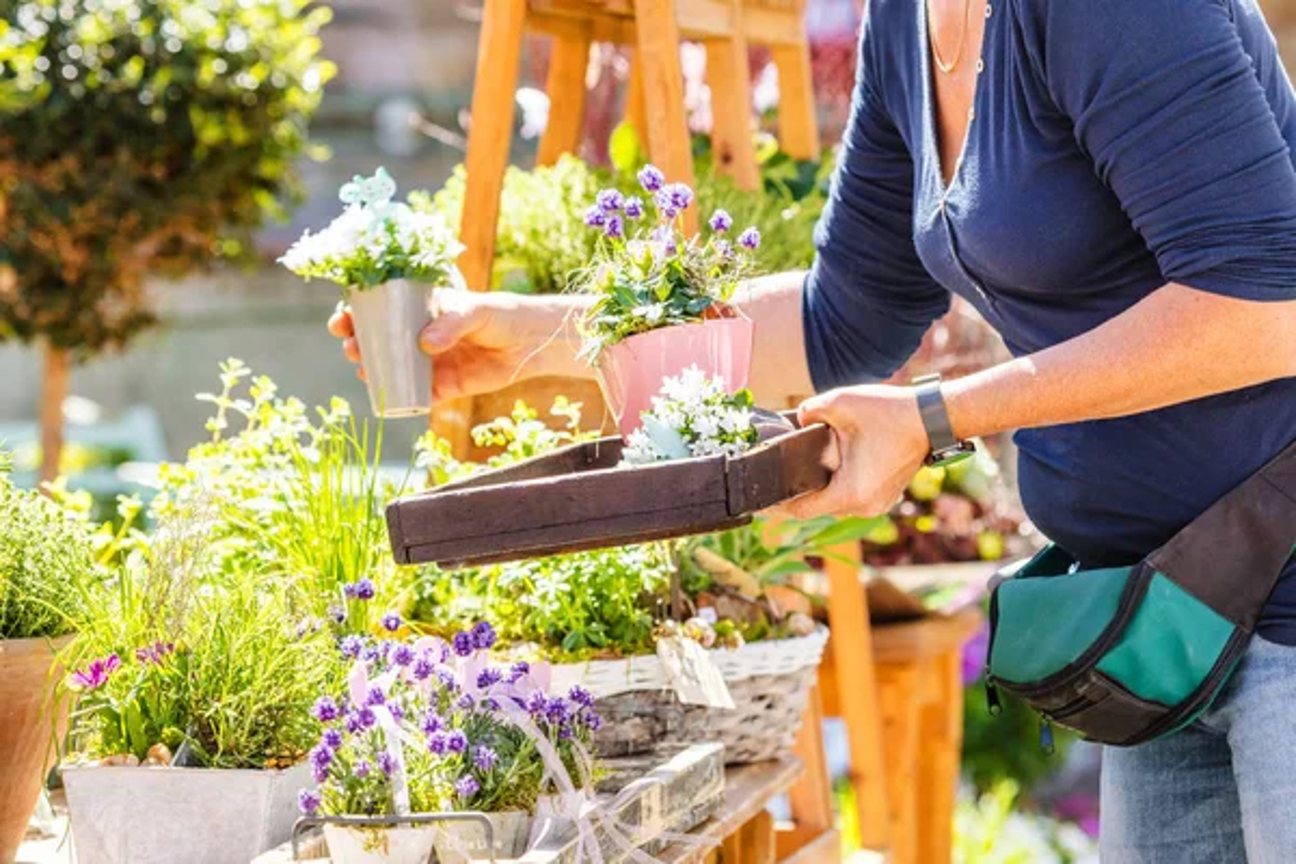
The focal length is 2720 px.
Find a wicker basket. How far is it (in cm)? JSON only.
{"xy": [683, 724], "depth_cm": 209.2}
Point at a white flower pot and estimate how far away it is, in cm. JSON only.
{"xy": [396, 344], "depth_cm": 211.3}
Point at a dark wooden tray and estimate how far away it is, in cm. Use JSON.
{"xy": [599, 500], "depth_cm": 171.1}
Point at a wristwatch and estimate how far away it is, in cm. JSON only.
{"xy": [938, 424], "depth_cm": 176.0}
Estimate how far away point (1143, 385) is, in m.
1.722
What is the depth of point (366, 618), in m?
2.004
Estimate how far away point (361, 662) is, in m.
1.773
